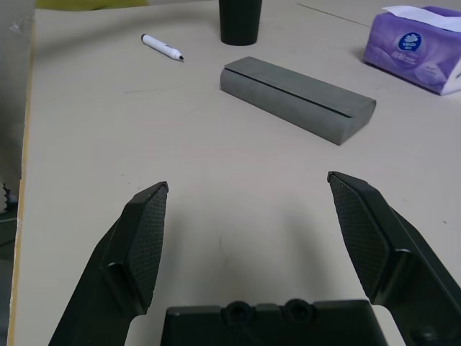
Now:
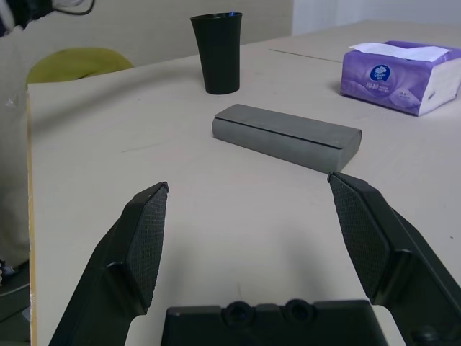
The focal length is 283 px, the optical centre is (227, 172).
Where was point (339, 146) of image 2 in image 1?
[349, 114]
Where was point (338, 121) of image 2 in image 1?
[353, 89]
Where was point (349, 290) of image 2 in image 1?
[329, 257]
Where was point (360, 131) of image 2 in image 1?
[374, 101]
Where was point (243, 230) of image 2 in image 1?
[234, 186]
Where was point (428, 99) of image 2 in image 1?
[456, 78]
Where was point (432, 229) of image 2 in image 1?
[426, 211]
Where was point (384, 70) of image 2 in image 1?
[415, 39]
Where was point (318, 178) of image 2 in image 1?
[321, 146]
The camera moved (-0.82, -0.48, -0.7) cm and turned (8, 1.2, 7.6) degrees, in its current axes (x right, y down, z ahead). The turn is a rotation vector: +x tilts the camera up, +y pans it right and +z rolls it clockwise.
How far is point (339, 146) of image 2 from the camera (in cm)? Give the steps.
In image 1: (349, 114)
Lens distortion: small
Without the rotation = (349, 114) rotated by (-8, -1.2, -7.6) degrees = (334, 140)
Disparity in y = 140 - 146 = -6 px, too small to triangulate
Estimated depth ≈ 25.1 cm
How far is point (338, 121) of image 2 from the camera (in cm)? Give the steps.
In image 1: (353, 89)
Lens distortion: small
Without the rotation = (353, 89) rotated by (-8, -1.2, -7.6) degrees = (333, 116)
Disparity in x = 333 - 338 = -5 px, too small to triangulate
Estimated depth ≈ 36.1 cm
